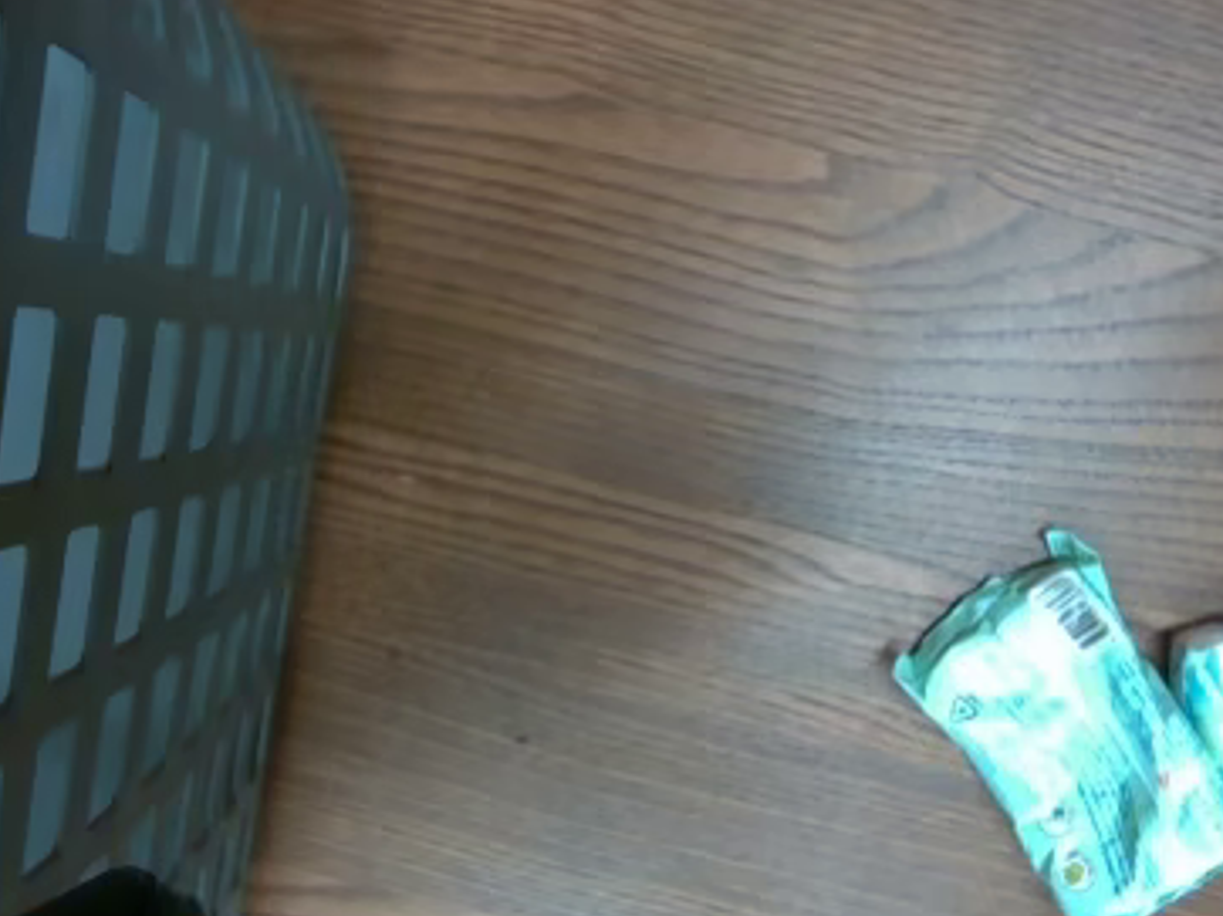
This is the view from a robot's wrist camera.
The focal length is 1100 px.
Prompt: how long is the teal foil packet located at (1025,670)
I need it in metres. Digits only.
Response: 0.117

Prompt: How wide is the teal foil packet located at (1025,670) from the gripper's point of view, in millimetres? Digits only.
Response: 64

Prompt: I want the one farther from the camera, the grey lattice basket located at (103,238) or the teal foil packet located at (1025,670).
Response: teal foil packet

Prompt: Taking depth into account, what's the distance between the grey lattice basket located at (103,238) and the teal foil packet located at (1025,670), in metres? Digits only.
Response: 0.285

